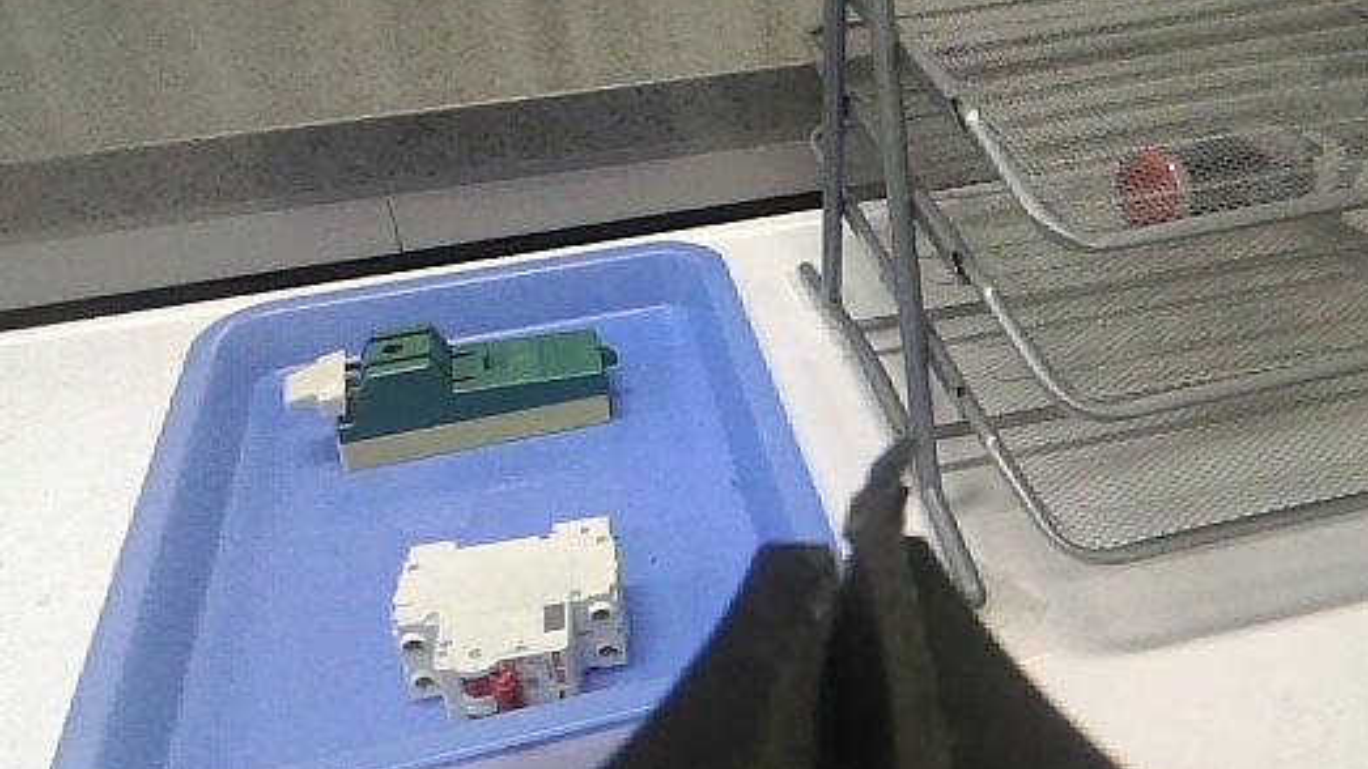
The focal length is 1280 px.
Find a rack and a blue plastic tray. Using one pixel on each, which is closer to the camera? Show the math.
Rack: at (1246, 255), depth ~ 67.2 cm
Blue plastic tray: at (241, 686), depth ~ 46.6 cm
Compare the depths: 46.6 < 67.2
Closer to the camera: blue plastic tray
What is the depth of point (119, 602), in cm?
47.0
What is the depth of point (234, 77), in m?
0.763
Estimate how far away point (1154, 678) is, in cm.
45.2
